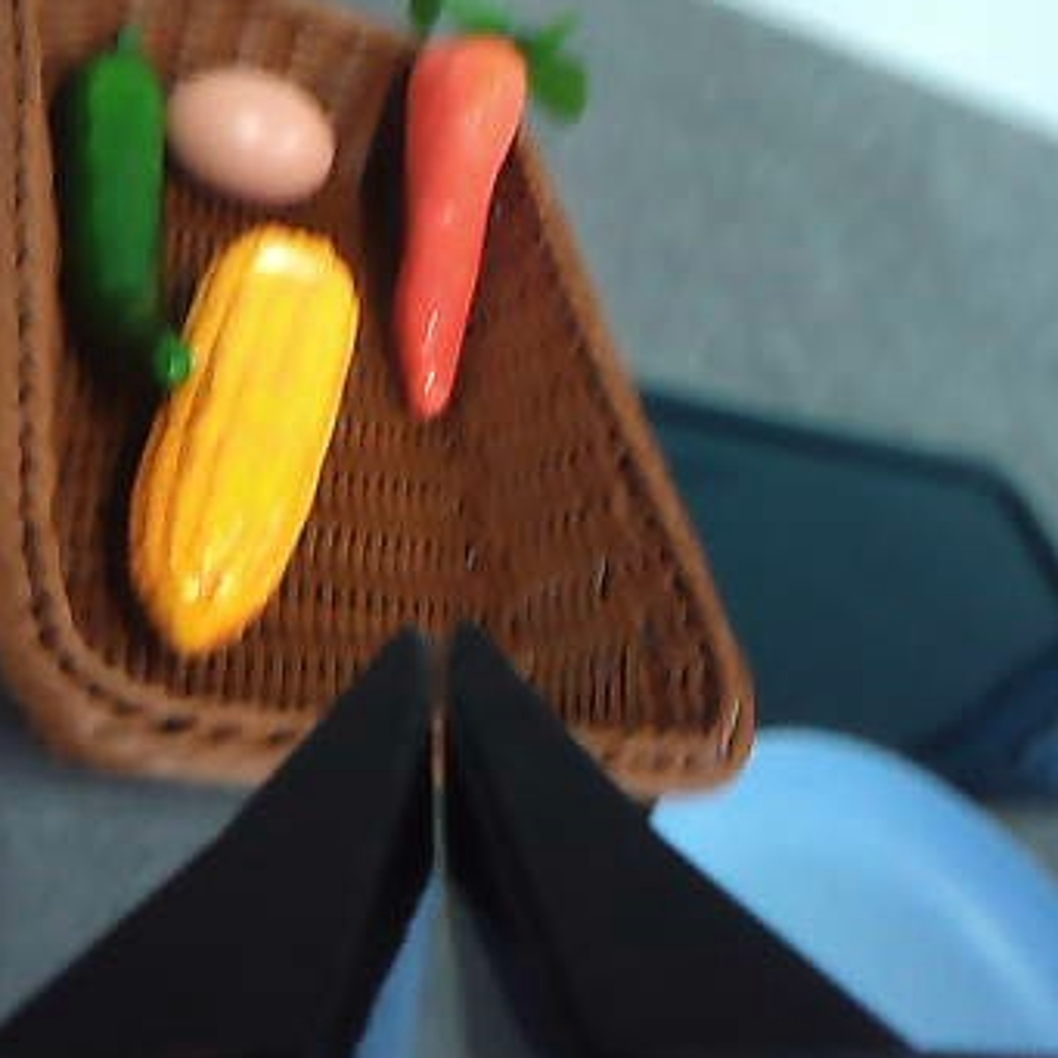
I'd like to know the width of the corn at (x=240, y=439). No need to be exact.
approximately 42 mm
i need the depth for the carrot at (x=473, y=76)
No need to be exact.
approximately 487 mm
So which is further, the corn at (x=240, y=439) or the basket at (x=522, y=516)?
the basket
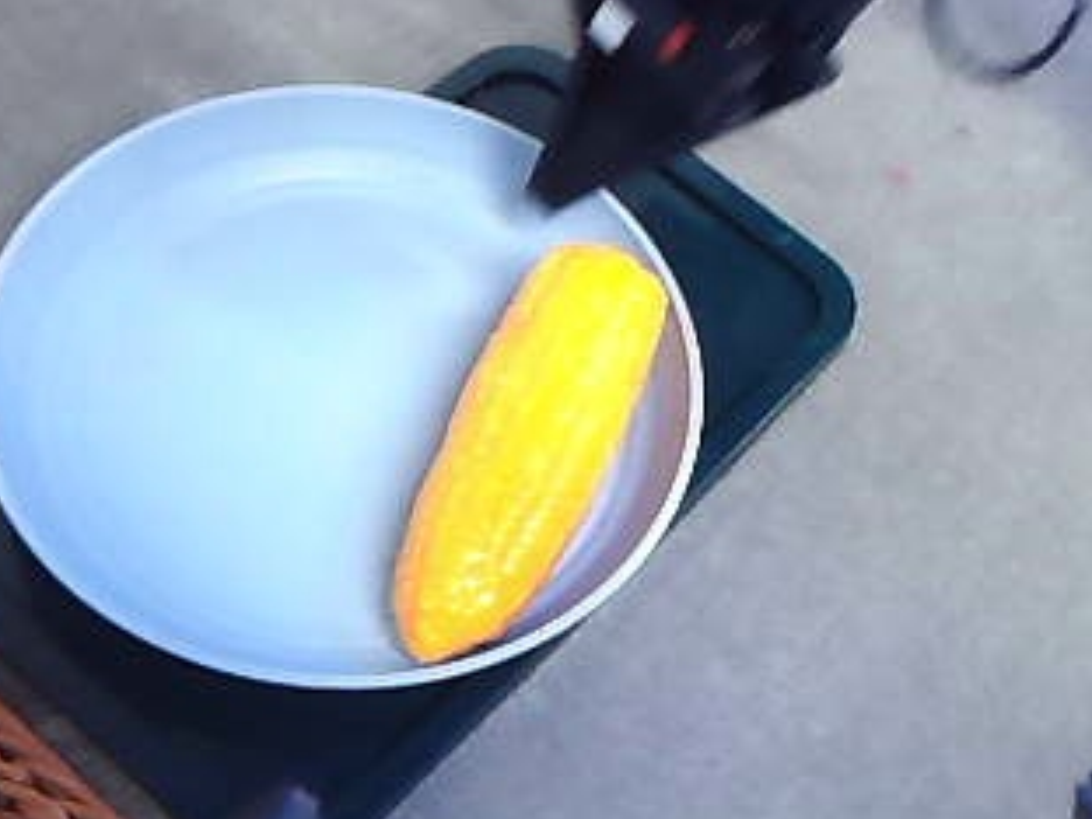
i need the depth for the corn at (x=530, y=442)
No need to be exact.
approximately 450 mm
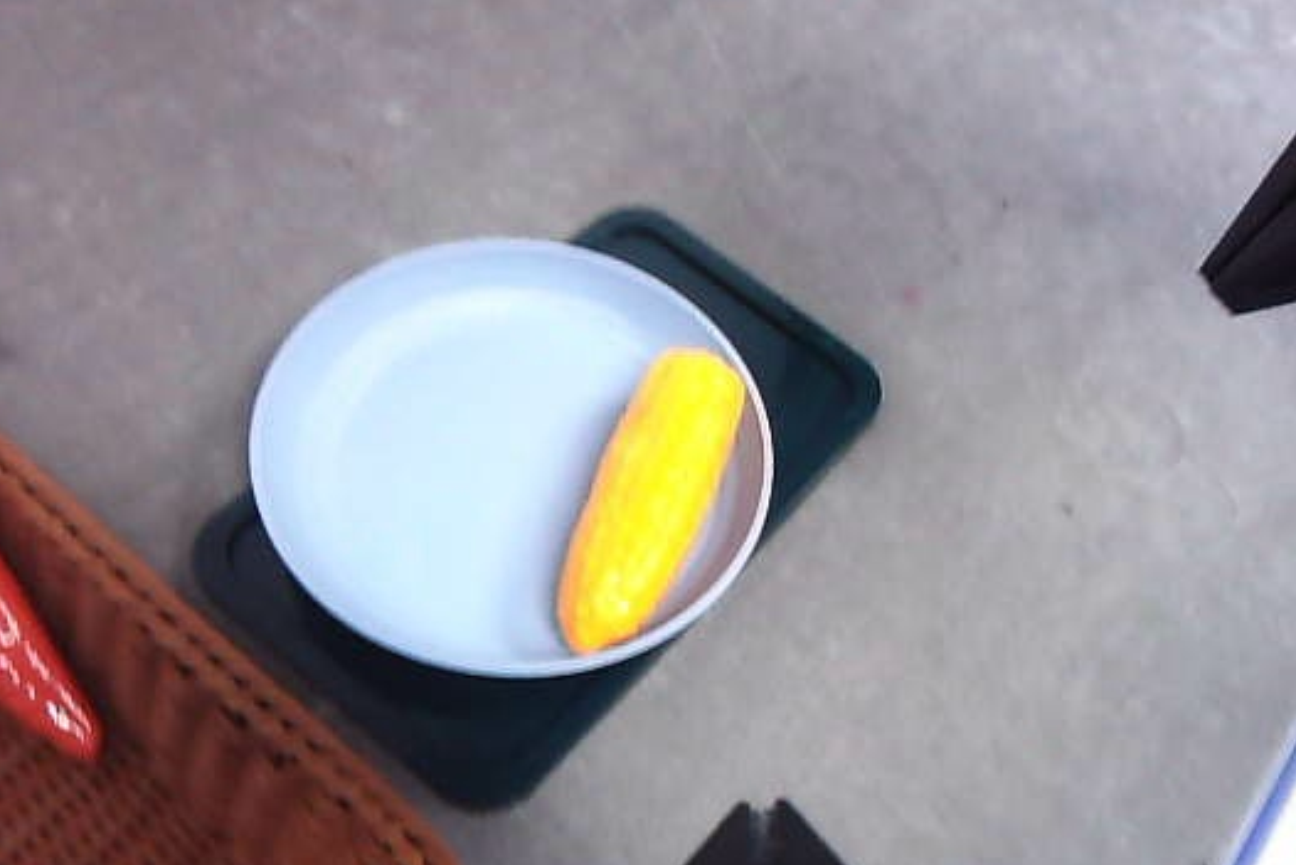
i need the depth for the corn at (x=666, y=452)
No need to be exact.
approximately 452 mm
